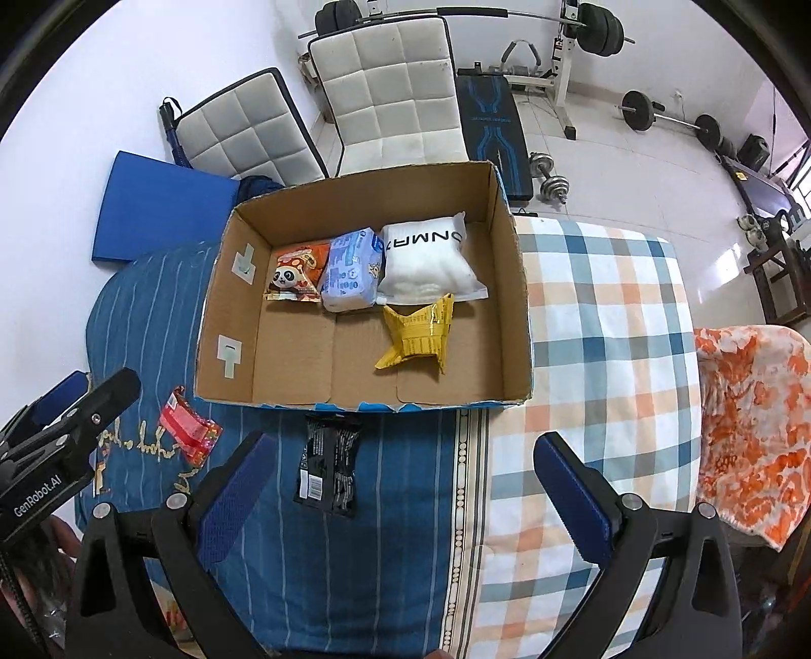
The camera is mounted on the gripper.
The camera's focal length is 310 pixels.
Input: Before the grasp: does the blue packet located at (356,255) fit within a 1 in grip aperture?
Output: No
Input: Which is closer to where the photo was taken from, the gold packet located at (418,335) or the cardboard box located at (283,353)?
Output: The gold packet
